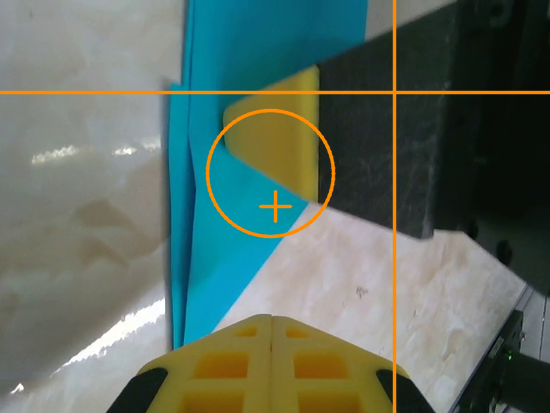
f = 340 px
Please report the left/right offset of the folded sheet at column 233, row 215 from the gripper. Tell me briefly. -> Probably 0.6 inches to the left.
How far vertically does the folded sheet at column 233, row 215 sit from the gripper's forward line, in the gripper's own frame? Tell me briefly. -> Should be 0.6 inches up.
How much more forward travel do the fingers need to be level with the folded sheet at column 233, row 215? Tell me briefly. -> 1.5 inches in the pointing direction.
